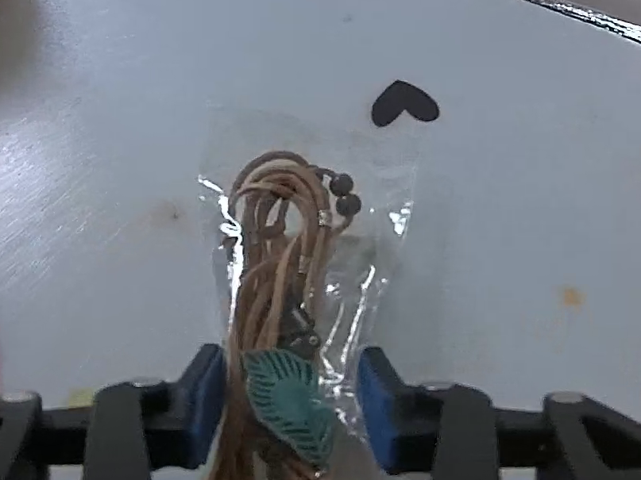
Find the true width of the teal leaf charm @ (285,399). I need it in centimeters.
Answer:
About 1.5 centimeters across.
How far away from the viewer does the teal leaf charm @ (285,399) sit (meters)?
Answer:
The teal leaf charm @ (285,399) sits about 0.129 meters away.
